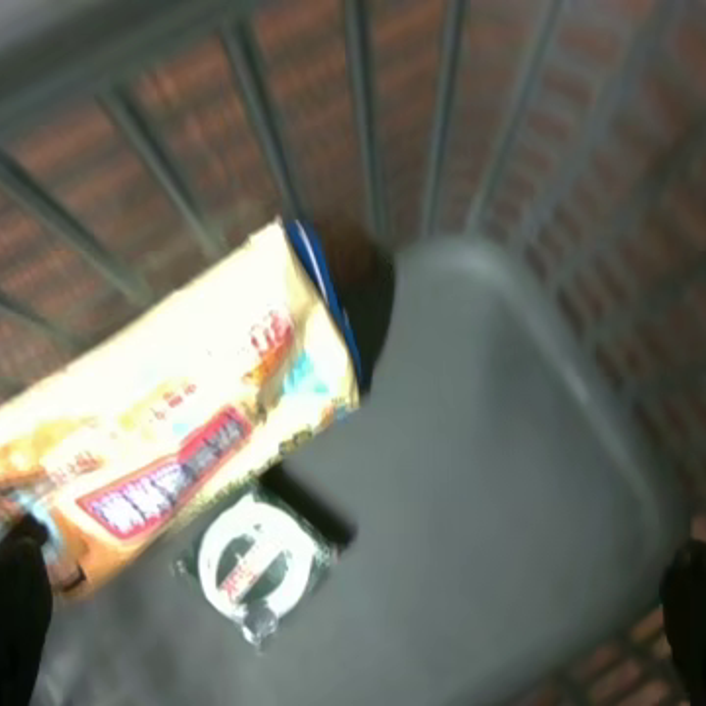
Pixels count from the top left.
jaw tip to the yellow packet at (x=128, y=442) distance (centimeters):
20.8
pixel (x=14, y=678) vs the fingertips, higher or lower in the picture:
lower
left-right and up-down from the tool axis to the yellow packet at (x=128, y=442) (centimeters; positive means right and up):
(-9.7, -8.5)
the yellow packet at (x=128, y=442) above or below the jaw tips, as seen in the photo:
above
